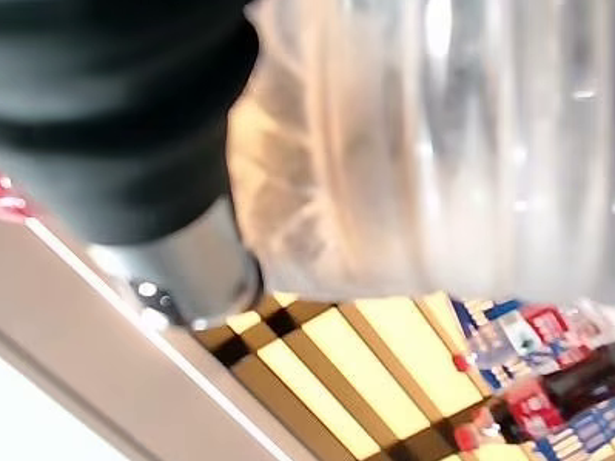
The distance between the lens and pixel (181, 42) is 97 mm.
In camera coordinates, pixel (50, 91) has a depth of 96 mm.
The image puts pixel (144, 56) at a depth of 94 mm.
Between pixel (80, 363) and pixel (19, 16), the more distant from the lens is pixel (80, 363).
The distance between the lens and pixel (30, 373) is 861 mm.
